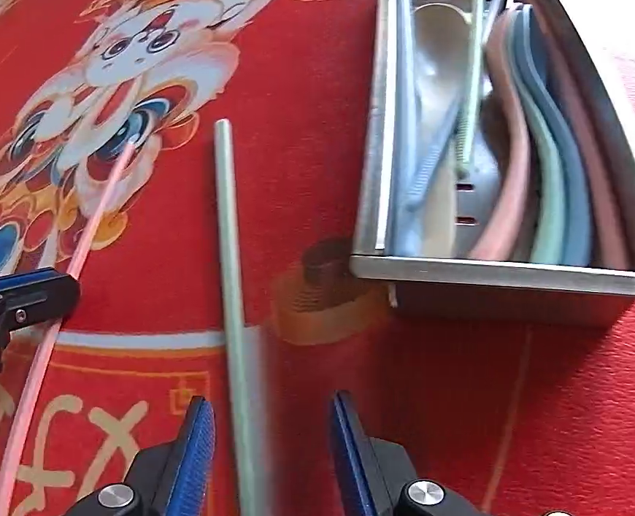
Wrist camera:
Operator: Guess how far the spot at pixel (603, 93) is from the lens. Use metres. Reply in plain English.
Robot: Depth: 0.137 m.
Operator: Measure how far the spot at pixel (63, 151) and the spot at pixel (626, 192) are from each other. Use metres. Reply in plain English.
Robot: roughly 0.304 m
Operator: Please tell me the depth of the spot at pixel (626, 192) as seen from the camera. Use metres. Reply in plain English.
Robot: Maybe 0.125 m.
